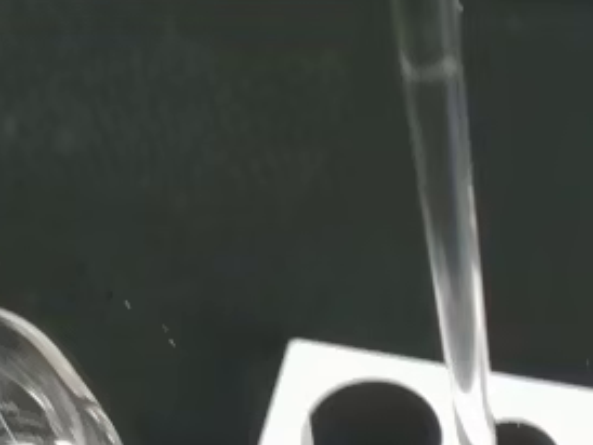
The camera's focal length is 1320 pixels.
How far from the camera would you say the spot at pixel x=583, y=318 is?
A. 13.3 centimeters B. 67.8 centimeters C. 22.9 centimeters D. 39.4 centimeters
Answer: D.
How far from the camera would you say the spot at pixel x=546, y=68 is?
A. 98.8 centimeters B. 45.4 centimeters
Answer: B.
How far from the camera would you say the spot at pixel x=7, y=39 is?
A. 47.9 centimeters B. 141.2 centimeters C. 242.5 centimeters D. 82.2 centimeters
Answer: A.
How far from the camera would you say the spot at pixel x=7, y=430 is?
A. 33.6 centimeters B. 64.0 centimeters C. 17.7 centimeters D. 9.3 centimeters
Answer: A.
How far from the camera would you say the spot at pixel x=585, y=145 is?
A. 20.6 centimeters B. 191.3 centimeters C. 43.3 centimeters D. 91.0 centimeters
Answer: C.
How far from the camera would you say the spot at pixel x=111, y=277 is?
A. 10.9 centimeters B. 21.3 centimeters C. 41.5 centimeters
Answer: C.
